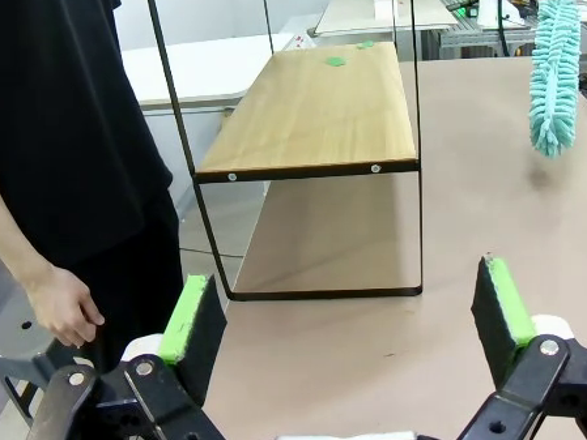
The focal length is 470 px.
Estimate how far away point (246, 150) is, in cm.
44.2
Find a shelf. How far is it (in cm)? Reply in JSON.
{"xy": [310, 110], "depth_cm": 51.7}
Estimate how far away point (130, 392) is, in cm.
9.0
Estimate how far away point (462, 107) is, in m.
0.867
